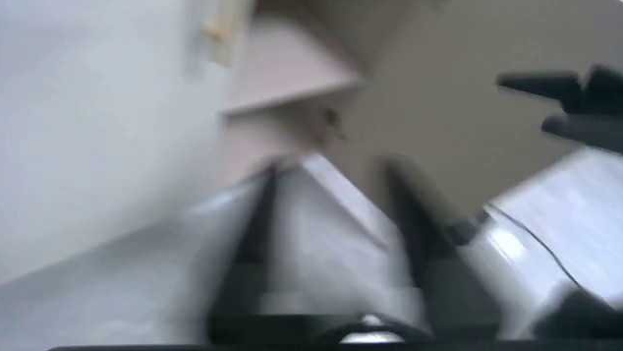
Measured from the camera, is the point at [564, 30] farther than the point at [609, 263]?

No.

Which of the point at [358, 82] and the point at [396, 20] is the camera farther from?

point at [358, 82]

Looking at this photo, what's the depth of the point at [472, 137], in centimeters? Number only.

62.1

How far away does the point at [502, 179] sit from the point where this was shot, in centimeters? Number only.

61.2

What's the depth of the point at [494, 244] in this frame, in centimeters? Number only.

108.5

how far is it the point at [609, 263] to the point at [396, 20]
(in centimeters) Number only.

142.4

How far would I have to move to get from the point at [472, 137] to the point at [494, 244] in a straight line, in centimeters? Number only.

63.9

